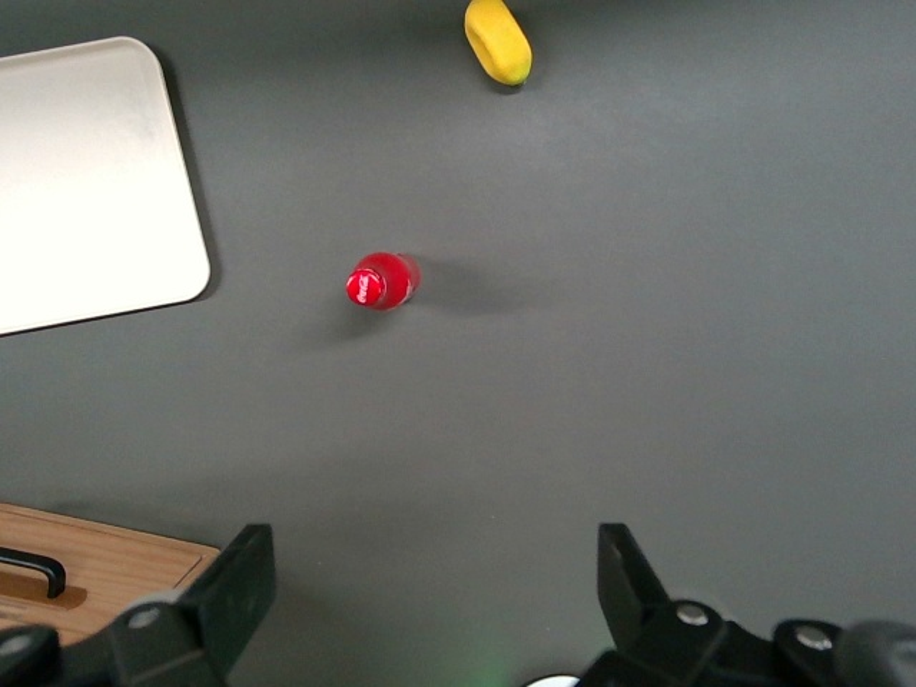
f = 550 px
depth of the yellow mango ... 513 millimetres
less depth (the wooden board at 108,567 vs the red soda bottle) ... the red soda bottle
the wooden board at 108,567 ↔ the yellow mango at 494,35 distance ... 662 millimetres
